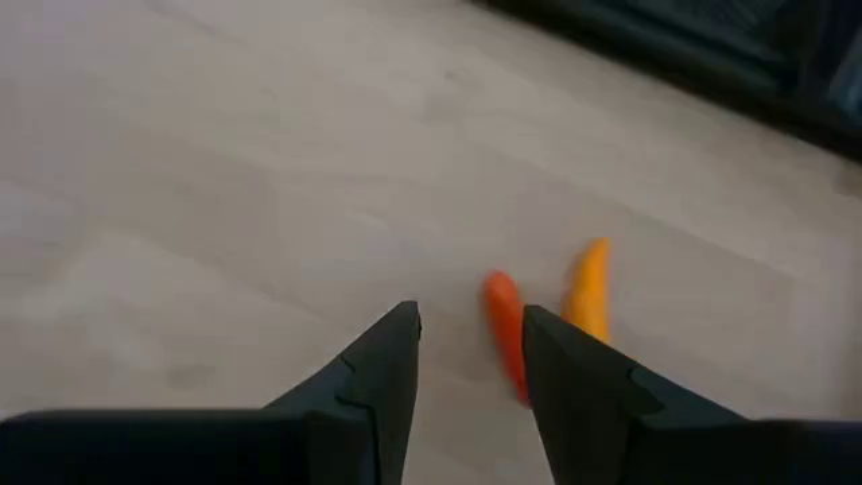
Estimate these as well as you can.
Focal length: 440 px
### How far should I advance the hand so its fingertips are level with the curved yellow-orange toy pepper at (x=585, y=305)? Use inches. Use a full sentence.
The approach depth from the fingertips to the curved yellow-orange toy pepper at (x=585, y=305) is about 2.1 inches.

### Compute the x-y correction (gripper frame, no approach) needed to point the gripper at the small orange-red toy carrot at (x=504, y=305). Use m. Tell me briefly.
Go 0.017 meters to the right and 0.027 meters down.

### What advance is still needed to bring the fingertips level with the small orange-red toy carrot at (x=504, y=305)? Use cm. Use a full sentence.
The small orange-red toy carrot at (x=504, y=305) lies ahead of the gripper tips, along the gripper axis, by 5.8 centimeters.

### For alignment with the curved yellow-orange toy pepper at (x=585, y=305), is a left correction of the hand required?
No.

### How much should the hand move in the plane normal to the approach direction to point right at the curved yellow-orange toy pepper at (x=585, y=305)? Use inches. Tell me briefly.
Move 1.9 inches to the right and 1.0 inches down.

